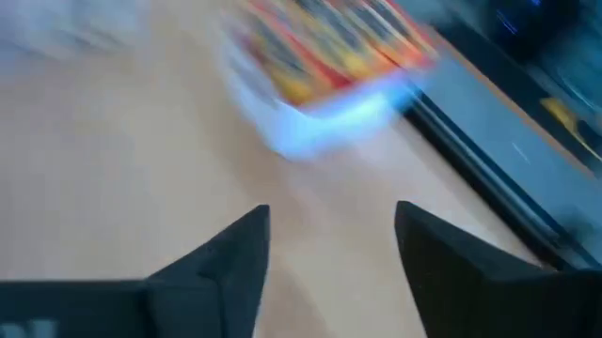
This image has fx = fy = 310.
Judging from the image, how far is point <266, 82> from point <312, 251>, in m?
Somewhere around 0.158 m.
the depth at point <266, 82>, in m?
It's roughly 0.277 m from the lens.
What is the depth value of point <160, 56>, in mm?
About 358 mm.
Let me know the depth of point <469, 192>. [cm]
Point <469, 192> sits about 35.0 cm away.
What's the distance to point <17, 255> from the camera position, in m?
The depth is 0.221 m.
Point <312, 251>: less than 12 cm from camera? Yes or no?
no
